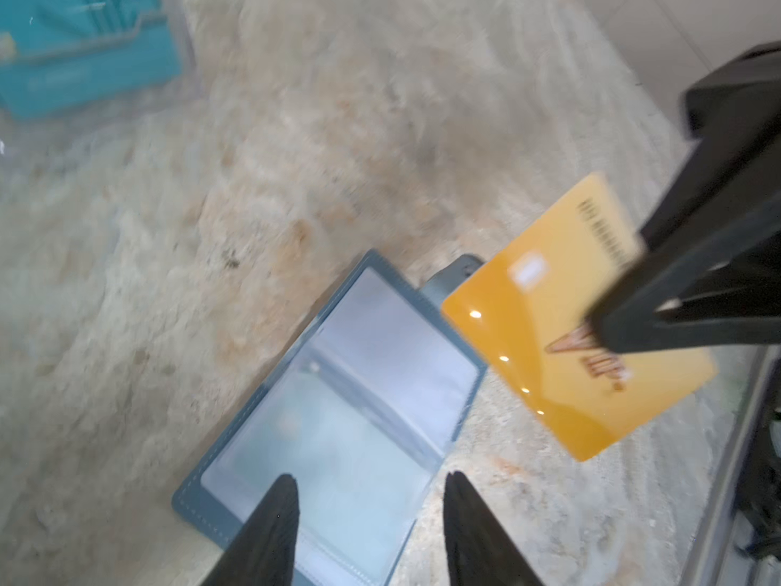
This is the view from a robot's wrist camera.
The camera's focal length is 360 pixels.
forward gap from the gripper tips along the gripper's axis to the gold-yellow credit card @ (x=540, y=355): 3.1 cm
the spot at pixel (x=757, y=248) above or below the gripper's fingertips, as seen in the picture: above
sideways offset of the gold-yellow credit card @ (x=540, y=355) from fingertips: 5.6 cm to the right
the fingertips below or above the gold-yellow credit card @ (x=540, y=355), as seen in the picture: below
